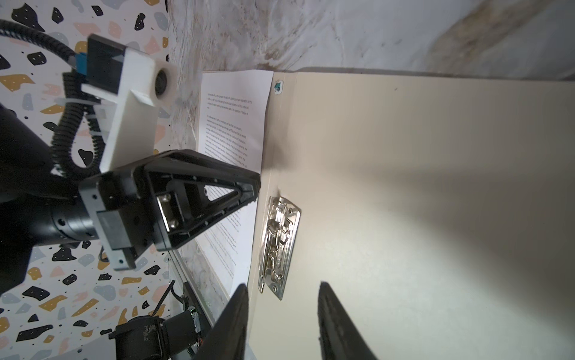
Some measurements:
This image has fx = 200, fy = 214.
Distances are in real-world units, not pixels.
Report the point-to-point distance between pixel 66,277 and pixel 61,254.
Roughly 0.065 m

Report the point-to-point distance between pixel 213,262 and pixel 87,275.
Roughly 0.476 m

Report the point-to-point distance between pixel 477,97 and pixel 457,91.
Roughly 0.009 m

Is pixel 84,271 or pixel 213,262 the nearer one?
Pixel 213,262

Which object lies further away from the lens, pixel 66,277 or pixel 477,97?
Pixel 66,277

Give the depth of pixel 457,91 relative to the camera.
Roughly 0.097 m

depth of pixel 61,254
Roughly 0.515 m

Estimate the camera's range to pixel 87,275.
Roughly 0.555 m

